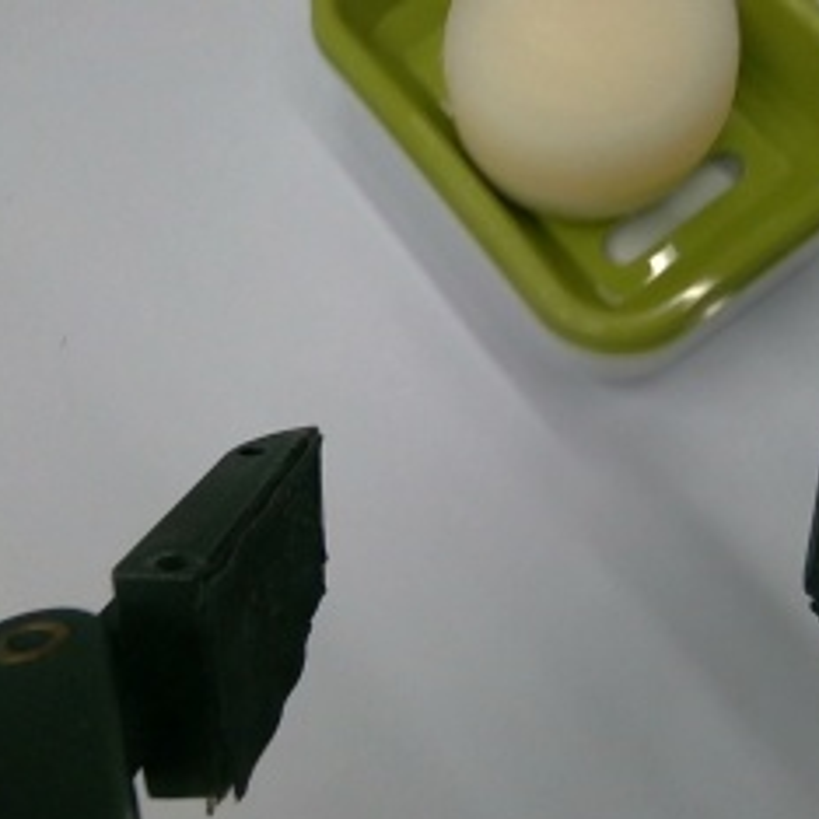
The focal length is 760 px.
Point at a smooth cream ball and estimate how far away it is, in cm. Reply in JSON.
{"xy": [589, 78], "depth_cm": 16.0}
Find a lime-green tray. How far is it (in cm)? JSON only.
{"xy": [810, 134], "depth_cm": 18.3}
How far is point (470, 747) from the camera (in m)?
0.178
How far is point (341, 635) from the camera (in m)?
0.187
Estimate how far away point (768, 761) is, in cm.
16.9
